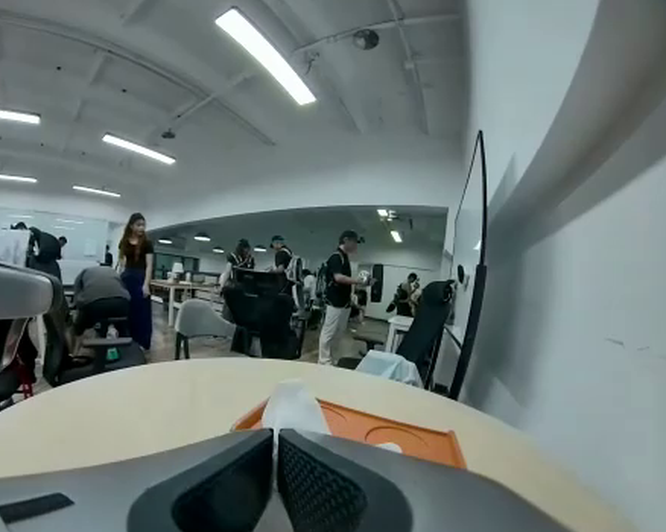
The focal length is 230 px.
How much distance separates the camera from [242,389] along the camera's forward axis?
0.417 meters

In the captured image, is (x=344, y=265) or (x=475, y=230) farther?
(x=344, y=265)

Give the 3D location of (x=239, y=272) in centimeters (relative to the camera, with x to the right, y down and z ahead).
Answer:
(-57.0, 3.0, 133.2)

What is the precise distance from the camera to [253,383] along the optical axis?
17.87 inches

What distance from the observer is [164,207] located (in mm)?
4714

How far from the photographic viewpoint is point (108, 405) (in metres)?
0.225

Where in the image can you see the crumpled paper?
(286,415)

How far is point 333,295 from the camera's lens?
259.7 centimetres

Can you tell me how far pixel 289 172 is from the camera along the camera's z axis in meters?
3.538

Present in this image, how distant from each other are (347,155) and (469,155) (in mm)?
1620

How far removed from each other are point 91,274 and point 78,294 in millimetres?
167

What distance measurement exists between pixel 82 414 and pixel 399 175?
336.6 centimetres

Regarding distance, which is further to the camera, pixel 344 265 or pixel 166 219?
pixel 166 219

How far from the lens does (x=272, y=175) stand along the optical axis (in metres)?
3.640

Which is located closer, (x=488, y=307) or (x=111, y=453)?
(x=111, y=453)

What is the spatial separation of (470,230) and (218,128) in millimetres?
3907

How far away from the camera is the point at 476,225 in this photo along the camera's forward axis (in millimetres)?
981

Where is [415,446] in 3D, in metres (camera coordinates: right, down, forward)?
(0.110, 0.205, 0.221)
